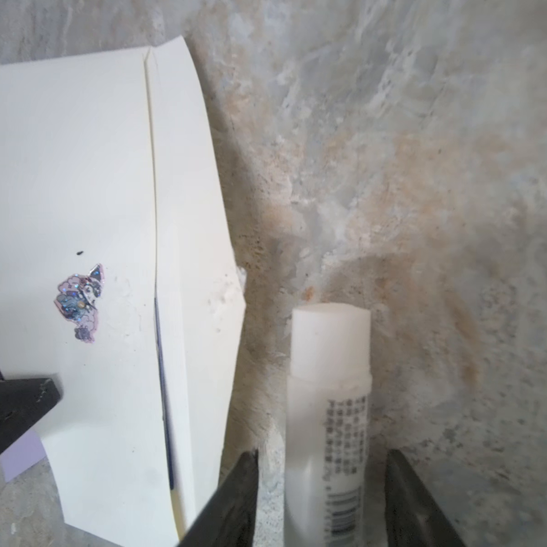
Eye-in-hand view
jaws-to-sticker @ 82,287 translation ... left: 115 mm; up: 21 mm; forward: 80 mm
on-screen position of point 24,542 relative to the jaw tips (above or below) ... below
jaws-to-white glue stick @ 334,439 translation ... right: 6 mm; up: 23 mm; back: 8 mm
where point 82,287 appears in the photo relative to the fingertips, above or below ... above
